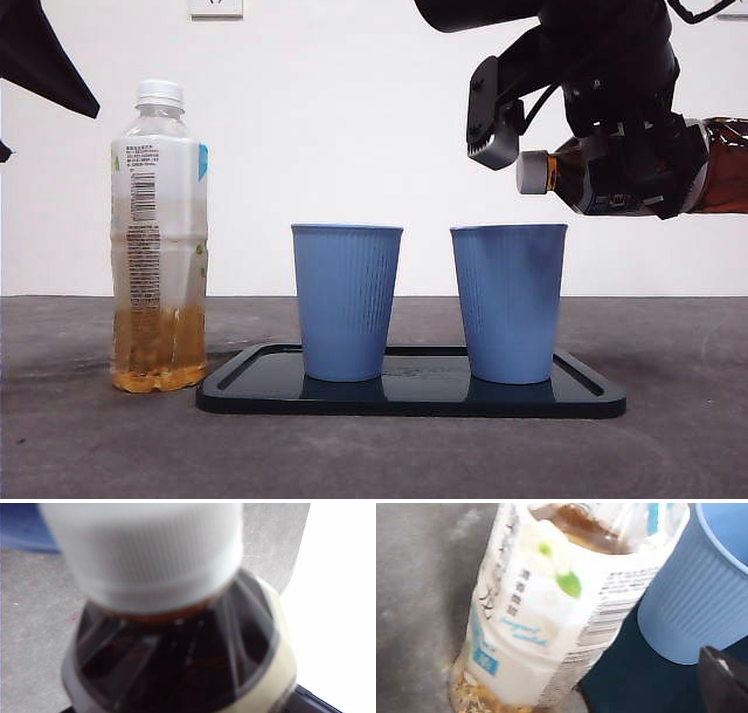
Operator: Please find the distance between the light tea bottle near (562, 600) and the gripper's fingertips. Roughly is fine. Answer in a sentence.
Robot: I'd put it at 5 centimetres.
